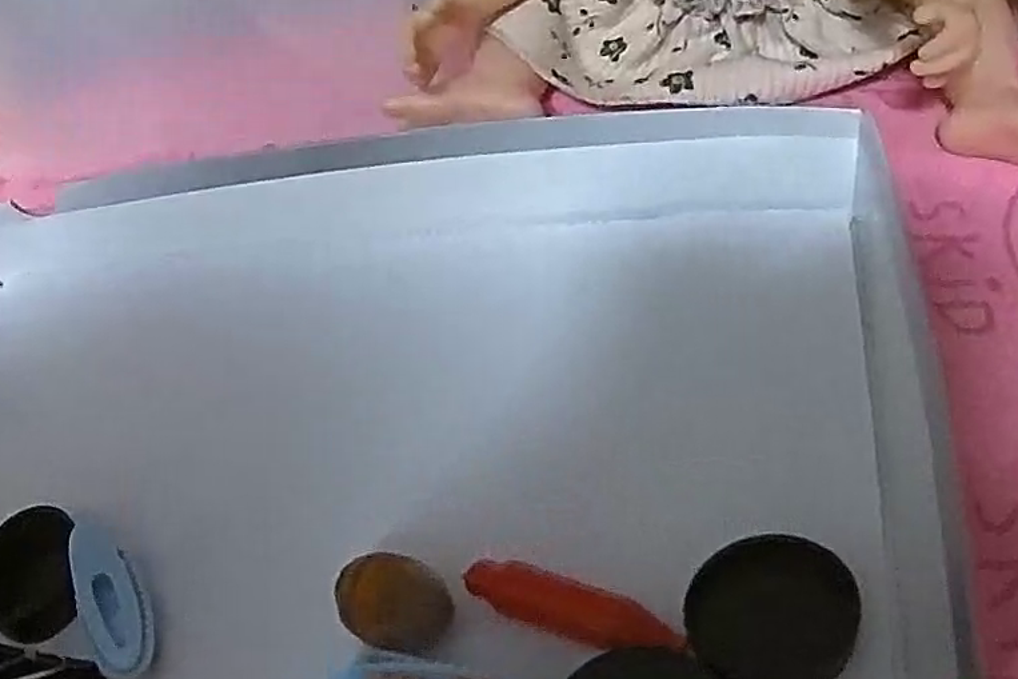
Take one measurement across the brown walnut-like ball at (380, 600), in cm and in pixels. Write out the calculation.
Physical size: about 2.4 cm
Opposite edges: (334, 594), (454, 612)
Apparent size = sqrt((454 - 334)^2 + (612 - 594)^2) = 121 px
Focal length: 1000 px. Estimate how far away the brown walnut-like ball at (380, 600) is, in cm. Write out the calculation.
Distance from the camera = focal length * physical size / apparent size = 1000 * 2.4 / 121 = 19.8 cm
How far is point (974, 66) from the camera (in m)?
0.27
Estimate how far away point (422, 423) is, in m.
0.23
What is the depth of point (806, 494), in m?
0.21
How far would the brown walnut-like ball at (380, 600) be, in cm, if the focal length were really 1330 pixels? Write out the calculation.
Distance from the camera = focal length * physical size / apparent size = 1330 * 2.4 / 121 = 26.4 cm
